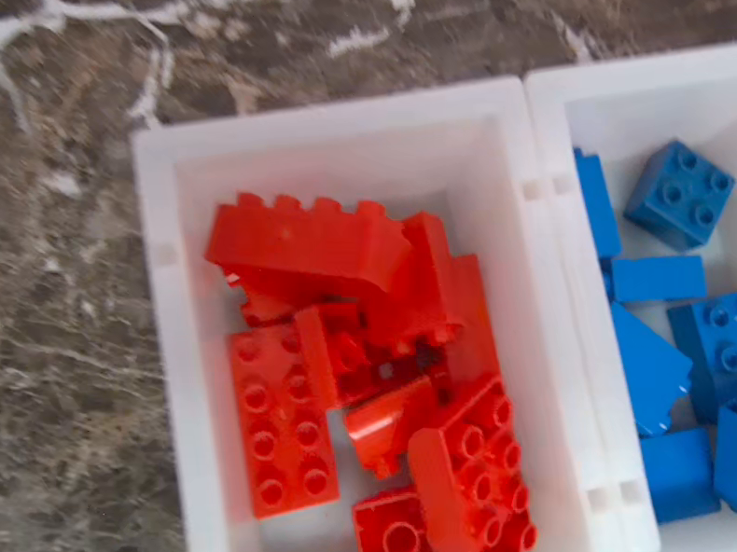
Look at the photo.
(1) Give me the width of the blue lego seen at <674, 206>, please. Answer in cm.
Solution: Around 3.6 centimetres, I'd say.
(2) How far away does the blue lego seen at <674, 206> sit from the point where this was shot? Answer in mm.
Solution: I'd say 259 millimetres.
